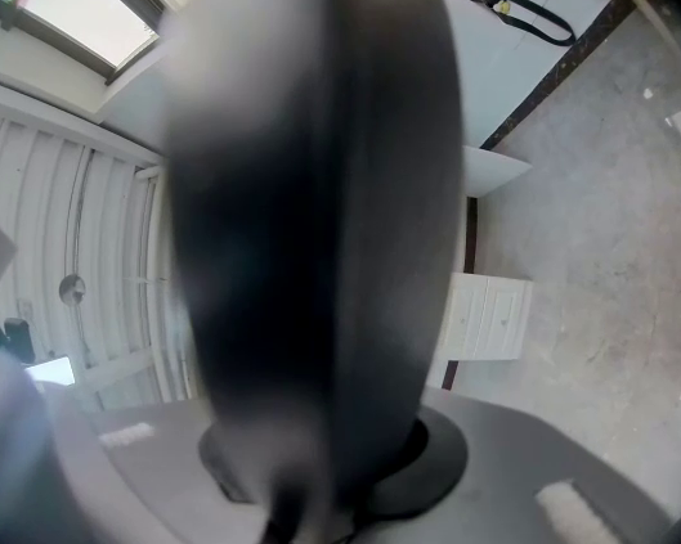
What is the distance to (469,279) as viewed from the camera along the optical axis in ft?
2.462

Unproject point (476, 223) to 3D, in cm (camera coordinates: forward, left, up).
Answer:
(123.8, -99.4, 35.9)

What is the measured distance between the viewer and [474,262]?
4.131 ft

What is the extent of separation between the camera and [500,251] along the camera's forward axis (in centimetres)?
103.3

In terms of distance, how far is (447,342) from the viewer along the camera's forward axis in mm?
781

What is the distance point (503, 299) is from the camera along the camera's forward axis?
0.749m

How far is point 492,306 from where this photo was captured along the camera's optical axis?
0.752 metres

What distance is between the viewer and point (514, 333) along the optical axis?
2.493ft

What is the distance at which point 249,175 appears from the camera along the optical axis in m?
0.037

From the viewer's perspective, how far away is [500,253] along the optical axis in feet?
3.398

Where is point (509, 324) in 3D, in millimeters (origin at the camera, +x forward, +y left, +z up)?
(757, -818, -252)

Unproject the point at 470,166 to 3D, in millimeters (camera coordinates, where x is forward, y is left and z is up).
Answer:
(853, -690, 560)
